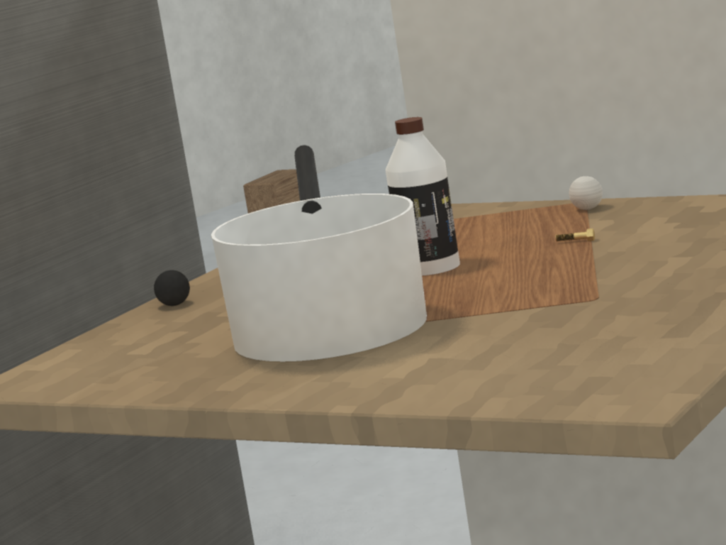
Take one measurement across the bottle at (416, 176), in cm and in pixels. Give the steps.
Real size ≈ 17.0 cm
Edge pixels: (408, 118), (431, 274)
Size in the image = √((431 - 408)² + (274 - 118)²) = 158 px
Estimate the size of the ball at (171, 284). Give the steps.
Real size ≈ 3.9 cm
Edge pixels: (171, 270), (171, 305)
Size in the image = 305 - 270 = 35 px
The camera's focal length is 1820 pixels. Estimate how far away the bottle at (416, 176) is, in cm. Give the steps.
Depth = focal length × real size / size in the image = 1820 × 17.0 / 158 = 195.8 cm
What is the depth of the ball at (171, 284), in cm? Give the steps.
Depth = focal length × real size / size in the image = 1820 × 3.9 / 35 = 202.8 cm
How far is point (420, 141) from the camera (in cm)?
195.9
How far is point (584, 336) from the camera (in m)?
1.66
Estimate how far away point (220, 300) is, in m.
2.01
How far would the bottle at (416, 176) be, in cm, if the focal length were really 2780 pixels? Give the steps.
Depth = focal length × real size / size in the image = 2780 × 17.0 / 158 = 299.1 cm
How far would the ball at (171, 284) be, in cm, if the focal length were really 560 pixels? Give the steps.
Depth = focal length × real size / size in the image = 560 × 3.9 / 35 = 62.4 cm
